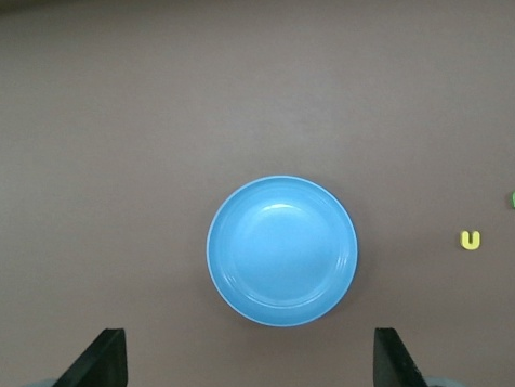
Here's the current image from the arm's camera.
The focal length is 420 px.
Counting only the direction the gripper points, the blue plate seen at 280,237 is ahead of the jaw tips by 40.0 cm.
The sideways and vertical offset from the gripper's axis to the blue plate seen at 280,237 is 1.3 cm to the right and 5.3 cm down.
